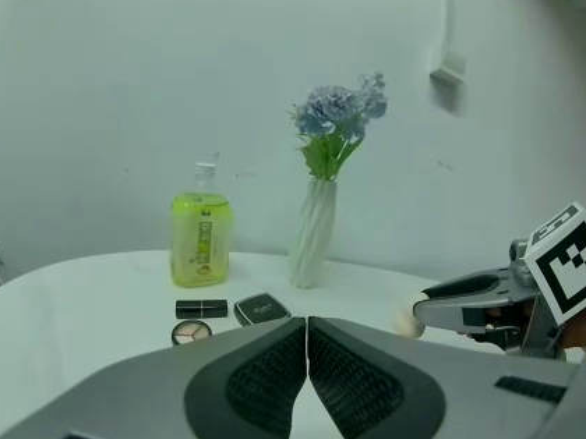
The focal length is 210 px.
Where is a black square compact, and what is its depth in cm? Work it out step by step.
Position in the image: (261, 310)
Edges: (234, 314), (281, 303)
Apparent size = √((281 - 234)² + (314 - 303)²) = 48 px
Actual size ≈ 7.2 cm
Distance from the camera = focal length × actual size / apparent size = 210 × 7.2 / 48 = 31.5 cm
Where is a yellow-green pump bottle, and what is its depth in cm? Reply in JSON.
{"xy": [201, 239], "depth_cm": 30.8}
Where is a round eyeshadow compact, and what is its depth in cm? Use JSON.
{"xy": [191, 333], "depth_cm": 22.2}
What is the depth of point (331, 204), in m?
0.363
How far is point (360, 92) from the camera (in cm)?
23.1
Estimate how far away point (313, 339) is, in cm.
9.4
